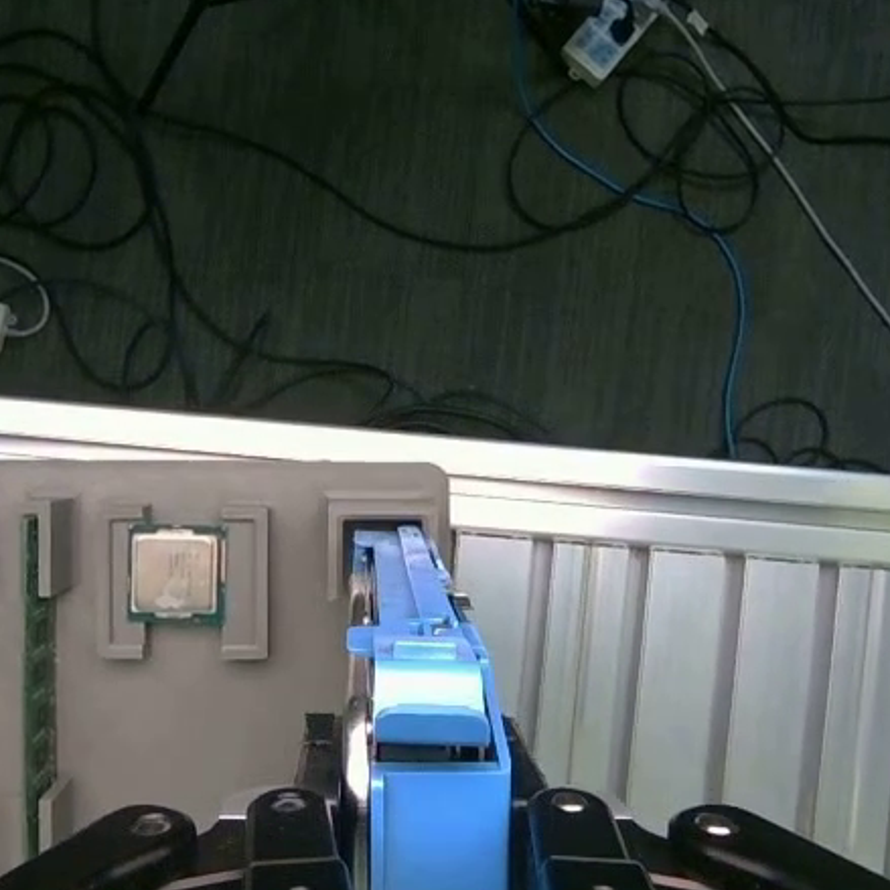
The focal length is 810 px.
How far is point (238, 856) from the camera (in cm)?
10.2
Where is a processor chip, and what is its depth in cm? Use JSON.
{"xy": [177, 584], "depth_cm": 30.2}
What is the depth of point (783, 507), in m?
0.32
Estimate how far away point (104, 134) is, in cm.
112.5
